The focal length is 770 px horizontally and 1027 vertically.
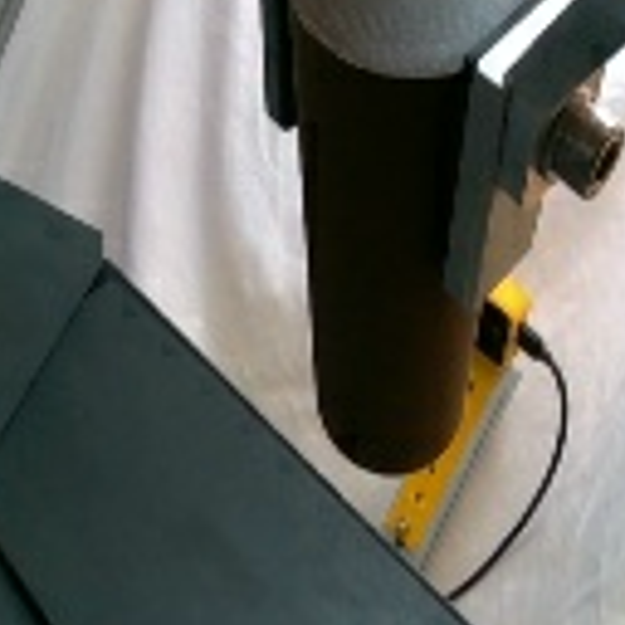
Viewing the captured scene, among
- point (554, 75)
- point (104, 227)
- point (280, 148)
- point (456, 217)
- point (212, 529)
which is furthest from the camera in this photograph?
point (104, 227)

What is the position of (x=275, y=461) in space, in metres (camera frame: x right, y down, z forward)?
(-0.028, 0.088, 0.607)

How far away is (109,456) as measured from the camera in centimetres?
60.8

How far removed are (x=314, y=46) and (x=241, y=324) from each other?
0.654m

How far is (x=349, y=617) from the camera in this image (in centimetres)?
52.6

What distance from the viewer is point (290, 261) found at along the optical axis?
764 millimetres

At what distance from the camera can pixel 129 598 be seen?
53.3cm

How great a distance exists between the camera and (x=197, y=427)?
62.6cm

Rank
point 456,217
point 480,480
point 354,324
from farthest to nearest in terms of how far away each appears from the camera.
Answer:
1. point 480,480
2. point 354,324
3. point 456,217

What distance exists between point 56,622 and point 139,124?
469 mm

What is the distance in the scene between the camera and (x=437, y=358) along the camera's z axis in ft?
0.500

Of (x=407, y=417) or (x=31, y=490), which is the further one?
(x=31, y=490)

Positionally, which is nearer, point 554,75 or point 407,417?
point 554,75

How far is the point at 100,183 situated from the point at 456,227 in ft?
2.682

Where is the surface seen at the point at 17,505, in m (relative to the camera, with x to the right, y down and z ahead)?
(-0.222, 0.109, 0.581)

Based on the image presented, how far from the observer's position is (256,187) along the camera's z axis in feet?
2.624

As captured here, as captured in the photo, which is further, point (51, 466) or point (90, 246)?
point (90, 246)

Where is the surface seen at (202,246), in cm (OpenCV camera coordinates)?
(-11.4, -5.2, 80.6)

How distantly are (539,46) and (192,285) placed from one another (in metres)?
0.705

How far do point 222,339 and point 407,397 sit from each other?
62.1 centimetres

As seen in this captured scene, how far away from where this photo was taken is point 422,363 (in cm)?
15.2

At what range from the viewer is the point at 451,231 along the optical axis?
0.130m
